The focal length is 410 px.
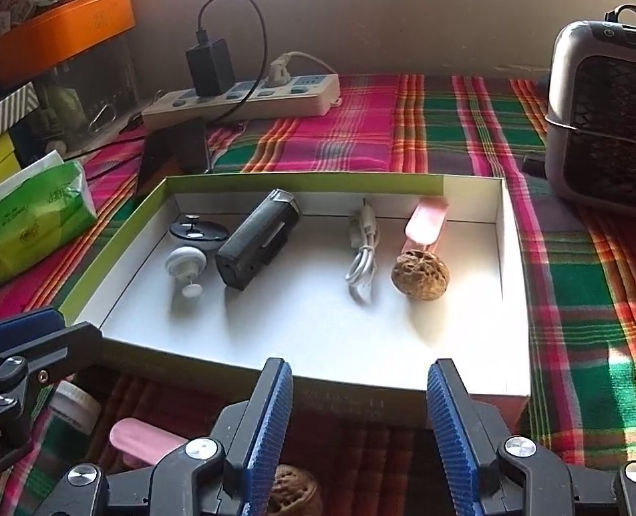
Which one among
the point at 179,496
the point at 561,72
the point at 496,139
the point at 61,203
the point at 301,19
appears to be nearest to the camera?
the point at 179,496

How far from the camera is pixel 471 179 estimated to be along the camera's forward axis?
9.21 inches

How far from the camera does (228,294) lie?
0.798 ft

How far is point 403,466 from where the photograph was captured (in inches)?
6.00

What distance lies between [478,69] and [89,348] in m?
0.56

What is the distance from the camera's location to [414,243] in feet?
0.72

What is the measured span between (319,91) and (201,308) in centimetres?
28.8

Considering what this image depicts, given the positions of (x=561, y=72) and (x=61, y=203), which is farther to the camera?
(x=61, y=203)

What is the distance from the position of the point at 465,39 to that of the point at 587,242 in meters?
0.38

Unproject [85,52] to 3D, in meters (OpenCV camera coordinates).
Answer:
(-0.343, -0.296, 0.473)

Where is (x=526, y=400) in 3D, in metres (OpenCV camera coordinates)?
(0.076, 0.052, 0.130)

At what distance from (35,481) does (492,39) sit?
65.0 cm

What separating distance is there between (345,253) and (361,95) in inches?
11.42

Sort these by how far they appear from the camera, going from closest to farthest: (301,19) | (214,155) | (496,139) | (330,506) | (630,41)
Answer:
(330,506) → (630,41) → (496,139) → (214,155) → (301,19)

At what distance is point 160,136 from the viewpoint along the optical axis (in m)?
0.44

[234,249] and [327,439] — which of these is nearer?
[327,439]

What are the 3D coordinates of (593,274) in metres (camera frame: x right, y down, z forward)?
(0.165, 0.009, 0.208)

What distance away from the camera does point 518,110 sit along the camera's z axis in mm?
389

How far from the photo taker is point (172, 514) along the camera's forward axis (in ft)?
0.20

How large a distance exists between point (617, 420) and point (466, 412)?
0.12m

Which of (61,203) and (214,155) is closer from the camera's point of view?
(61,203)

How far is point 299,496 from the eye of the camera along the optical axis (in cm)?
13.0

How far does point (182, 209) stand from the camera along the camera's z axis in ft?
1.04
